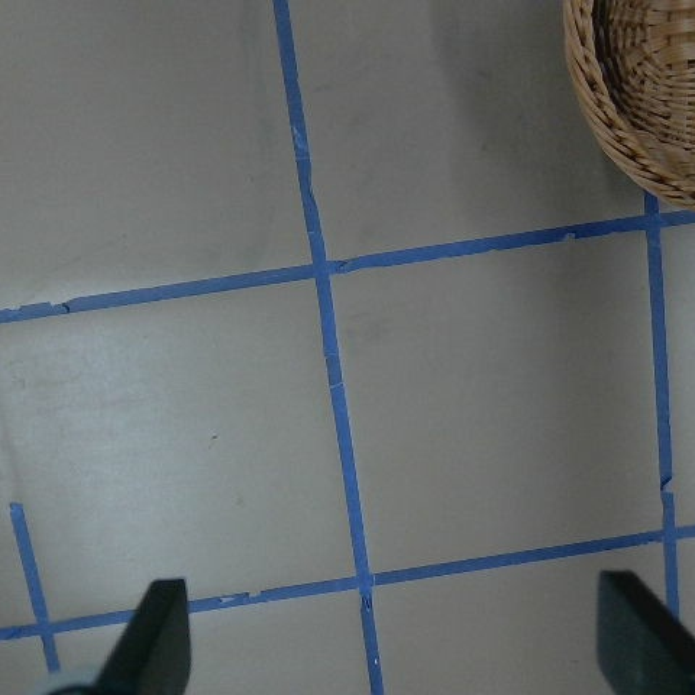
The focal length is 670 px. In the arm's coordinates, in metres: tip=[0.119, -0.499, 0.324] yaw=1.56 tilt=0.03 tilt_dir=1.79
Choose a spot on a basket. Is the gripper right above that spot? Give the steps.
Basket: pixel (688, 83)
Going straight down, the gripper lands at: (342, 381)
Offset right in the image ~ 0.232 m
Offset up in the image ~ 0.198 m
Image right, in the arm's axes = (cos(yaw), sin(yaw)) = (cos(1.56), sin(1.56)) = (0.011, 1.000)
Image up, in the arm's axes = (-sin(yaw), cos(yaw)) = (-1.000, 0.011)
Move = offset right * image right + offset up * image up = 0.232 * (0.011, 1.000) + 0.198 * (-1.000, 0.011) = (-0.195, 0.234) m
New position = tip + move = (0.119, -0.499) + (-0.195, 0.234) = (-0.076, -0.265) m
Length of the move = sqrt((-0.195)**2 + 0.234**2) = 0.305 m
Lined up (within 0.02 m)? 0.305 >= 0.02, so no
